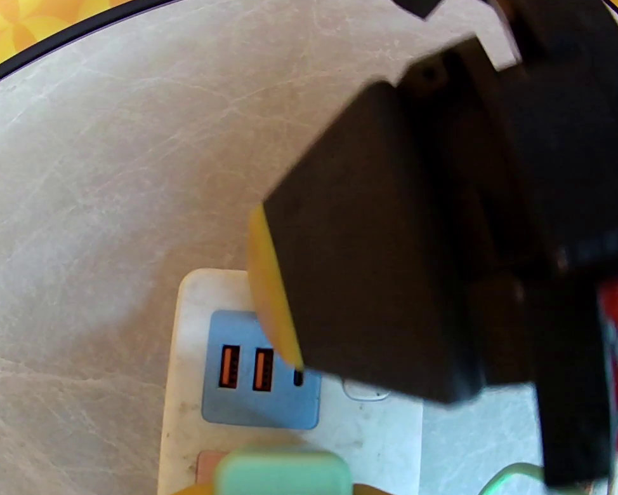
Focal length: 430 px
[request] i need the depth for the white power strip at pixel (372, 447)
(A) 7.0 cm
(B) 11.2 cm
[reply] (B)
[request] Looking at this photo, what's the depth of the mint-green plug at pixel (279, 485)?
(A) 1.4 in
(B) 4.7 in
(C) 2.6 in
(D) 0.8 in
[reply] (C)
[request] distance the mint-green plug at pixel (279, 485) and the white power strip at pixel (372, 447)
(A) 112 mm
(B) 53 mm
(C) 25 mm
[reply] (B)
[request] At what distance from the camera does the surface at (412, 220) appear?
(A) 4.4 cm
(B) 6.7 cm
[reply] (B)
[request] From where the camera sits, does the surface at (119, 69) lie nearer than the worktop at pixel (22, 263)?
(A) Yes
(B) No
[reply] (B)
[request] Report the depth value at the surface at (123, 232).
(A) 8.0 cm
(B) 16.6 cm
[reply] (B)
